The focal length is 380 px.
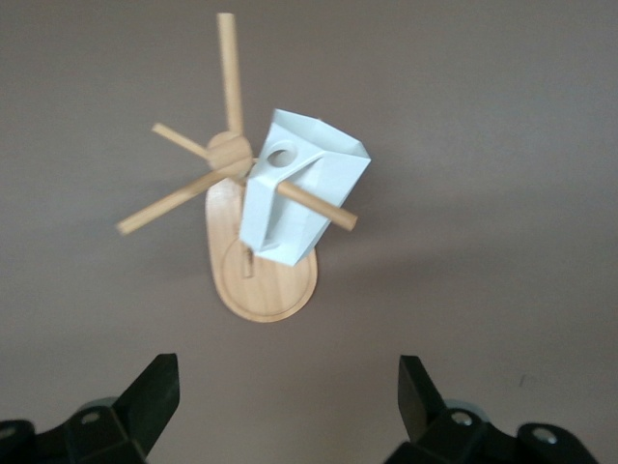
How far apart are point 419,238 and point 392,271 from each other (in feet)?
0.198

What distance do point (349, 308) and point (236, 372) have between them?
0.180m

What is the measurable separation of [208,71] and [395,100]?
252 millimetres

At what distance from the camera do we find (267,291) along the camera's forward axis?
1.656ft

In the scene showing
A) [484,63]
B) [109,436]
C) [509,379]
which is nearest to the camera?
[109,436]

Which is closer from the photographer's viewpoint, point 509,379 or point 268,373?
point 268,373

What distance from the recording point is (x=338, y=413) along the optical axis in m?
0.539

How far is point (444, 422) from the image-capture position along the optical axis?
0.342 ft

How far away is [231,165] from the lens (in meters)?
0.217

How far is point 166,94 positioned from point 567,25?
0.566m

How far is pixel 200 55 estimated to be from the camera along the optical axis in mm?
480

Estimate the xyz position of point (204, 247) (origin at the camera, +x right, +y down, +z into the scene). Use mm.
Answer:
(-144, 16, 501)

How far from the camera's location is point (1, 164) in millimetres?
464

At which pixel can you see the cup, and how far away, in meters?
[333,164], 0.251 meters

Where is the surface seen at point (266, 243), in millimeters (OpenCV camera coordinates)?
(-35, 5, 291)

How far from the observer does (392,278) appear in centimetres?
53.1

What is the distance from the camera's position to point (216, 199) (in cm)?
48.7

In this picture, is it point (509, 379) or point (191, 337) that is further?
point (509, 379)
